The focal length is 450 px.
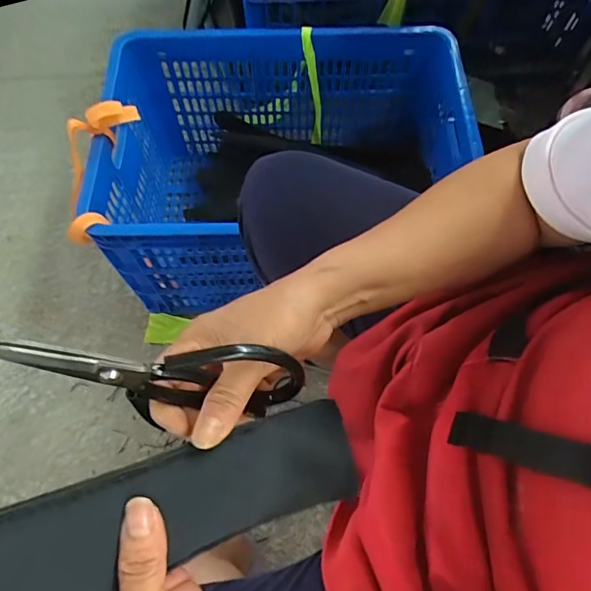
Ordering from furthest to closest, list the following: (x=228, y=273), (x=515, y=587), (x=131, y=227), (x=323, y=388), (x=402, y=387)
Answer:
(x=323, y=388) > (x=228, y=273) > (x=131, y=227) > (x=402, y=387) > (x=515, y=587)

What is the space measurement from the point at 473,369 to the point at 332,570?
0.599ft

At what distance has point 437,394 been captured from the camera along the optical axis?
390mm

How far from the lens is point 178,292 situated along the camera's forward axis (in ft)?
2.69

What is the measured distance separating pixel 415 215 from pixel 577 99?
28.51 inches

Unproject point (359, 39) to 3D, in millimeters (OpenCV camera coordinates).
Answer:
(110, -441, 780)

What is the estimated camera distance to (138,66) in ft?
2.65

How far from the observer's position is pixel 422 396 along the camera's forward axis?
1.287 ft

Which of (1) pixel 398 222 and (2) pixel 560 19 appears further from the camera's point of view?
(2) pixel 560 19

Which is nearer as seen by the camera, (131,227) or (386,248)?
(386,248)

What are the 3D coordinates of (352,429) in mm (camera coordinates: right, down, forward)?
(57, 135, 460)

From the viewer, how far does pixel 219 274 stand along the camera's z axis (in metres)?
0.76

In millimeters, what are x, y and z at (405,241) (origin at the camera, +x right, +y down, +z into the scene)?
(80, -39, 330)

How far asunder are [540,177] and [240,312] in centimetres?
23.5

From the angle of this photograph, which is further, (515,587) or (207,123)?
(207,123)

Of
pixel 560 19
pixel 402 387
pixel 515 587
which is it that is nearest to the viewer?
pixel 515 587

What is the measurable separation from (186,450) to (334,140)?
84.0 centimetres

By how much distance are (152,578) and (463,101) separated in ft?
2.52

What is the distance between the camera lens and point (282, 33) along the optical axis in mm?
748

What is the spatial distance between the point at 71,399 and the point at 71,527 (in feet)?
2.17

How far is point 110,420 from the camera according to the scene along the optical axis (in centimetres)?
81.0

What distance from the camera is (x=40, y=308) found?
2.924 ft

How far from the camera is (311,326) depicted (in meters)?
0.29
